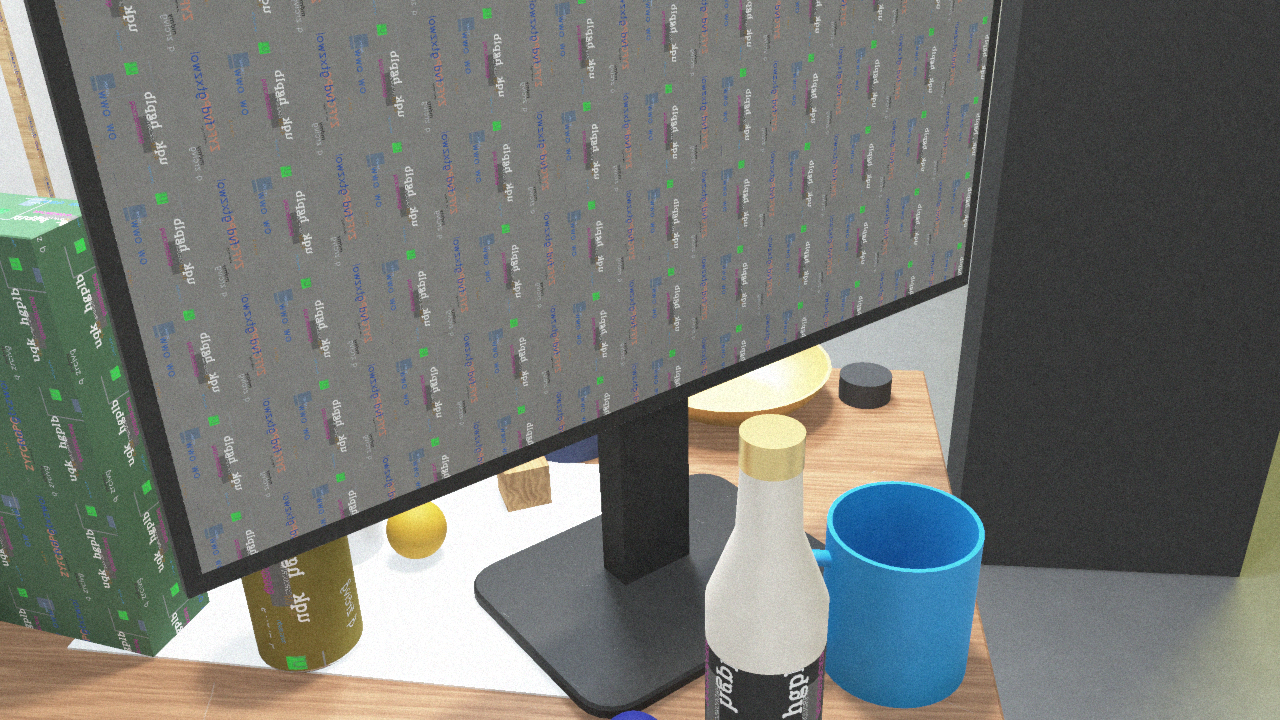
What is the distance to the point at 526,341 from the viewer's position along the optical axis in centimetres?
61.4

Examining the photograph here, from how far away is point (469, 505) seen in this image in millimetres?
857

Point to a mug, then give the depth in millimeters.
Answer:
[897, 610], 630 millimeters

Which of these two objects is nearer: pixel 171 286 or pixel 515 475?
pixel 171 286

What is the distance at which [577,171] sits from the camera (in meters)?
0.593

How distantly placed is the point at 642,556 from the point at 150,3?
17.95 inches

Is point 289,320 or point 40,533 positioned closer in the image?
point 289,320

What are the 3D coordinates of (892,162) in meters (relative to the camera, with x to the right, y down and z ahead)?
(0.168, -0.131, 0.746)

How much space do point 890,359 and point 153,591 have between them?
227.6 centimetres

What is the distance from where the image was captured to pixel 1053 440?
1919mm

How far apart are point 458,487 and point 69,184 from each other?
2.793m

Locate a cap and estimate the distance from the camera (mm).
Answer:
(865,385), 965 mm

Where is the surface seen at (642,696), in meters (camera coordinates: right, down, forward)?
(0.001, 0.198, 0.661)

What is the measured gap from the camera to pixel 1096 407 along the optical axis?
188.1 centimetres

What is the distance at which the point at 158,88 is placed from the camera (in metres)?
0.453

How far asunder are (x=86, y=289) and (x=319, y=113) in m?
0.220

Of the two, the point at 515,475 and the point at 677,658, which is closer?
the point at 677,658

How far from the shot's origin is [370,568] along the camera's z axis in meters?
0.791

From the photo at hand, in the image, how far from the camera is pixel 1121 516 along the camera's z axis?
1.973m
